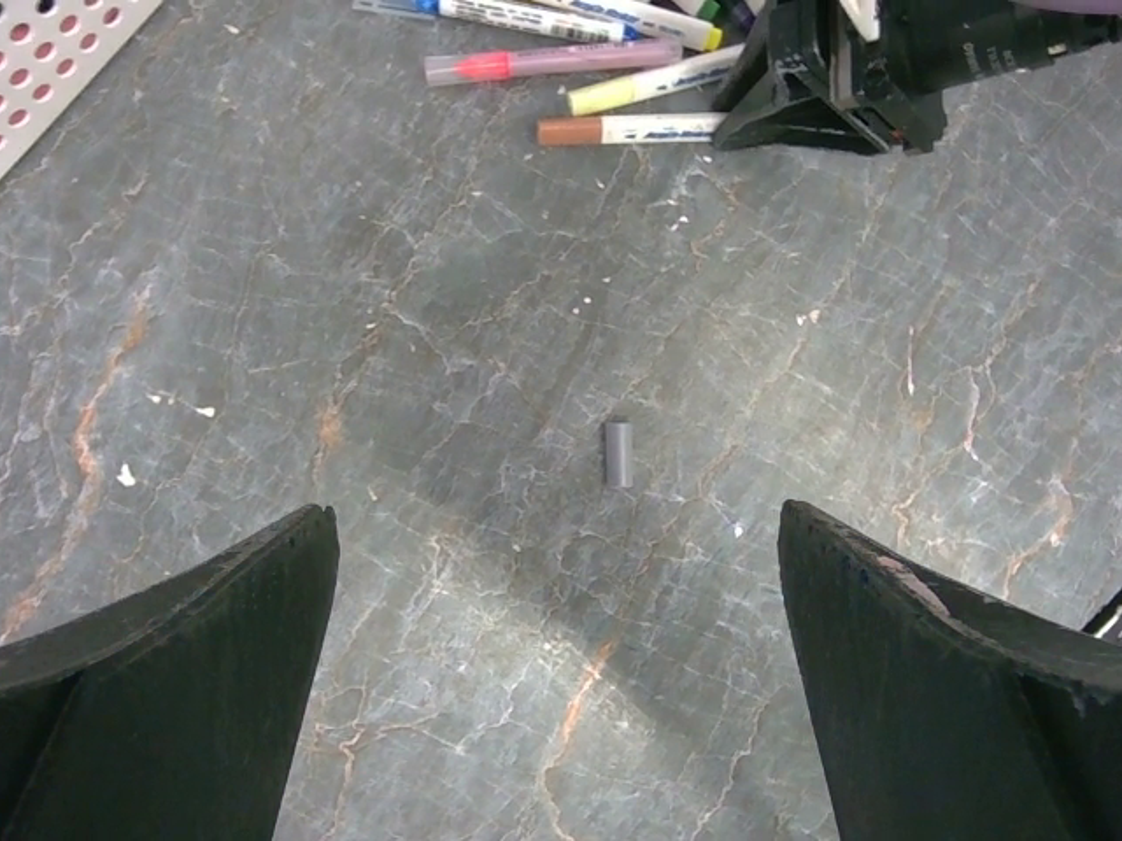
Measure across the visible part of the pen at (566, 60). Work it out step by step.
Actual size: about 11.9 cm
Edge pixels: (424, 72), (681, 51)
Size in pixels = sqrt((681 - 424)^2 + (72 - 51)^2) = 258 px
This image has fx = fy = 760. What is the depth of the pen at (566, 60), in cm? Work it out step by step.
Depth = focal length * actual size / size in pixels = 760 * 11.9 / 258 = 35.1 cm
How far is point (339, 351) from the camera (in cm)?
35.4
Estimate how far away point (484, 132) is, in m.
0.357
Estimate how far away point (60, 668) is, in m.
0.073
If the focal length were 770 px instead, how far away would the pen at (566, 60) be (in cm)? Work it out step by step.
Depth = focal length * actual size / size in pixels = 770 * 11.9 / 258 = 35.5 cm
